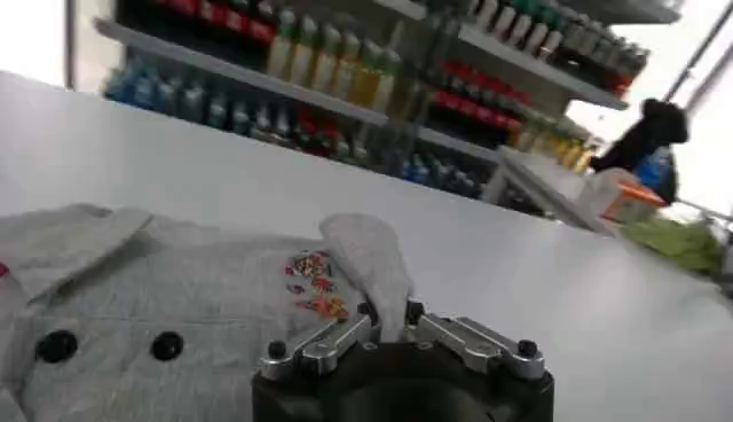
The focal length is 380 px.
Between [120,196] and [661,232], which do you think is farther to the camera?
[661,232]

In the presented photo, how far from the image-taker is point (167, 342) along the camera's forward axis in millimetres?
203

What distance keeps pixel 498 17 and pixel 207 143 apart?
47.40 inches

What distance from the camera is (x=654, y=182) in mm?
1074

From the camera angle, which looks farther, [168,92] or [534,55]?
[534,55]

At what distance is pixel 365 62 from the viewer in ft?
4.074

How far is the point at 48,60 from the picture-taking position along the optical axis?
1.538m

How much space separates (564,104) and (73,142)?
2.000 m

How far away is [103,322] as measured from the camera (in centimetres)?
20.2

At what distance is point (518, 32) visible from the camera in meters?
1.320

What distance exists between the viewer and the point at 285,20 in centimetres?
112.9

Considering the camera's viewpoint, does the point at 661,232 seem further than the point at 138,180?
Yes

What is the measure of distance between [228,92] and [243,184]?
3.539 feet

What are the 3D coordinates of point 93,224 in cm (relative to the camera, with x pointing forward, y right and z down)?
(25.0, -18.3, 0.5)

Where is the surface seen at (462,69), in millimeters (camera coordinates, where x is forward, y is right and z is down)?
(1360, 342, -529)

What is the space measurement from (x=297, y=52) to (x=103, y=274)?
3.553ft

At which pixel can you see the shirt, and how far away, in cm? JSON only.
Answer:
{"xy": [173, 287], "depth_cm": 23.7}

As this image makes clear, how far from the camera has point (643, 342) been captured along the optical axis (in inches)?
17.74
